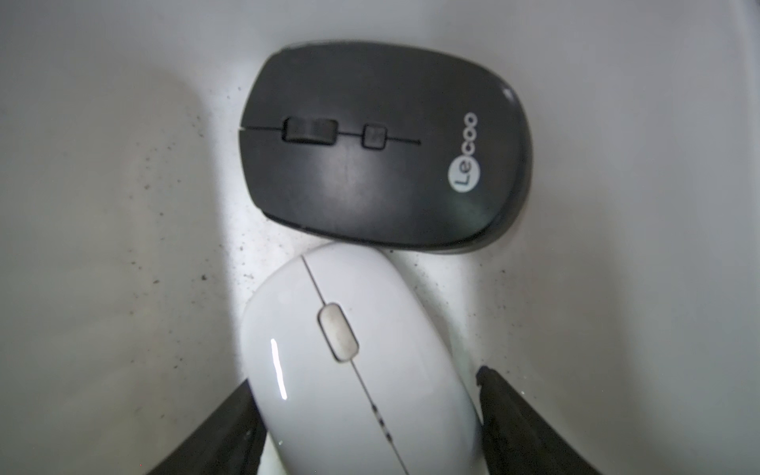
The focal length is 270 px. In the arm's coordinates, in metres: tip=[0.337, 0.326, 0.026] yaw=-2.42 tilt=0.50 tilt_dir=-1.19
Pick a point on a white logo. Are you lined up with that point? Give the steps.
White logo: at (463, 169)
Going straight down, the gripper lands at: (377, 387)
Offset right in the image ≈ 0.021 m
Offset up in the image ≈ 0.068 m
Image right, in the arm's axes = (cos(yaw), sin(yaw)) = (cos(-2.42), sin(-2.42)) = (-0.751, -0.661)
Image up, in the arm's axes = (-sin(yaw), cos(yaw)) = (0.661, -0.751)
Move = offset right × image right + offset up × image up = 0.021 × (-0.751, -0.661) + 0.068 × (0.661, -0.751) = (0.029, -0.065) m
Goal = tip + move = (0.337, 0.326) + (0.029, -0.065) = (0.366, 0.261) m
Length of the move = √(0.029² + (-0.065)²) = 0.071 m
Lined up (within 0.02 m)? 0.071 ≥ 0.02, so no
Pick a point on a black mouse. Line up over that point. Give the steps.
Black mouse: at (386, 135)
Going straight down, the gripper lands at: (377, 387)
Offset right in the image ≈ -0.001 m
Offset up in the image ≈ 0.077 m
Image right, in the arm's axes = (cos(yaw), sin(yaw)) = (cos(-2.42), sin(-2.42)) = (-0.751, -0.661)
Image up, in the arm's axes = (-sin(yaw), cos(yaw)) = (0.661, -0.751)
Move = offset right × image right + offset up × image up = -0.001 × (-0.751, -0.661) + 0.077 × (0.661, -0.751) = (0.052, -0.057) m
Goal = tip + move = (0.337, 0.326) + (0.052, -0.057) = (0.389, 0.269) m
Length of the move = √(0.052² + (-0.057)²) = 0.077 m
Lined up before the move (within 0.02 m)? 0.077 ≥ 0.02, so no
